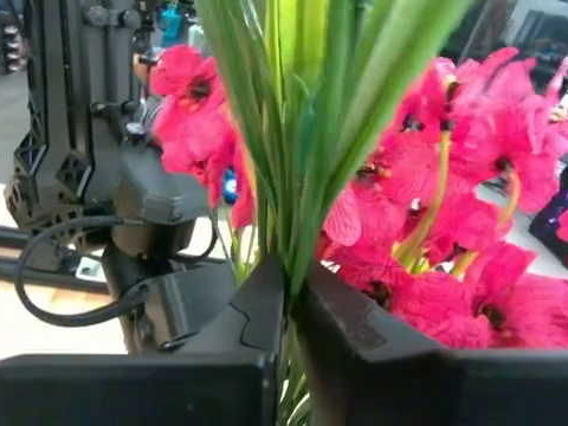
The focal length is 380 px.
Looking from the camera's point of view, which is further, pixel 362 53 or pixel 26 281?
pixel 26 281

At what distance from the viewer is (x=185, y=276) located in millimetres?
207

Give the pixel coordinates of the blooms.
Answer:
[438,201]

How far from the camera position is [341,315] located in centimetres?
7.0

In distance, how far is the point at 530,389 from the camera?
0.037m

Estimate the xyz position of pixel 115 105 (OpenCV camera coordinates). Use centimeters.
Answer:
(-12.2, -7.7, 26.7)

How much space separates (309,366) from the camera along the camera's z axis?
0.281 ft

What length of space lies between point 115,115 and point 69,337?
25.1 cm

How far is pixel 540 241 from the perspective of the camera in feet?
9.287

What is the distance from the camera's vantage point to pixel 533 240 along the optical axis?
282.5 cm

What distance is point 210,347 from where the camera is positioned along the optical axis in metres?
0.059

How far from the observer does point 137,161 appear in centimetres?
23.2

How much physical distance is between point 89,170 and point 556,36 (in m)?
5.964

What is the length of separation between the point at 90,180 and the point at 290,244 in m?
0.233

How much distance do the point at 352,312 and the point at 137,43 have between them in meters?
0.260

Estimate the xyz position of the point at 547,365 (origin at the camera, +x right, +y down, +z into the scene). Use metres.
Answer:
(0.024, 0.014, 0.037)

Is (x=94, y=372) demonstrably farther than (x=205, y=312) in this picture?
No

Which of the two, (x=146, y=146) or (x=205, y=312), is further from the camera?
(x=146, y=146)
